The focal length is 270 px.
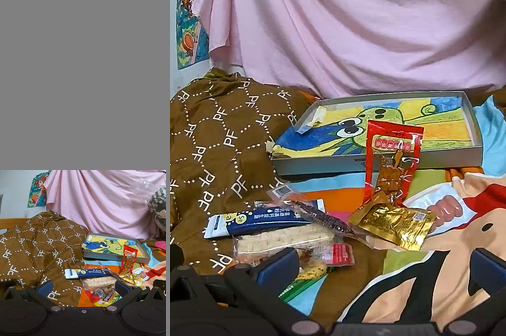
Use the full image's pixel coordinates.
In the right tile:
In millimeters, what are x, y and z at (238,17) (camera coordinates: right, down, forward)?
(-296, -420, 634)

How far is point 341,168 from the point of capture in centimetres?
42.0

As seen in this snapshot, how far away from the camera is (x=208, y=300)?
0.063m

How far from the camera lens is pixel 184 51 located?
0.804 m

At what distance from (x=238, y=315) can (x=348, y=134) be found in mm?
478

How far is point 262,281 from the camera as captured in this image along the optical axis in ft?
0.300

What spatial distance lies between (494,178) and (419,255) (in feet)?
0.558

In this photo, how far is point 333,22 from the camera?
2.041 ft

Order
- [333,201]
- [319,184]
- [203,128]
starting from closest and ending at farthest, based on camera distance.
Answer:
[333,201] < [319,184] < [203,128]

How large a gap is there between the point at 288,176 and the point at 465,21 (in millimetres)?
540

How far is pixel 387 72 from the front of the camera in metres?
0.593

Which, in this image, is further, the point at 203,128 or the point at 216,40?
the point at 216,40

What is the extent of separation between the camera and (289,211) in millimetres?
349

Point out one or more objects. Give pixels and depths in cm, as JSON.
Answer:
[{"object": "snacks", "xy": [296, 231], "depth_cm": 32.2}]

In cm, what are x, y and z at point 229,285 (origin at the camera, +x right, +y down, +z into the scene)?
(-3.8, 3.8, 7.8)

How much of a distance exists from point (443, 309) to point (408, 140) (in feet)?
0.768

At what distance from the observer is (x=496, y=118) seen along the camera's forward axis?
40.9 centimetres

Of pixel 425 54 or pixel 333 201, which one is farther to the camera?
pixel 425 54
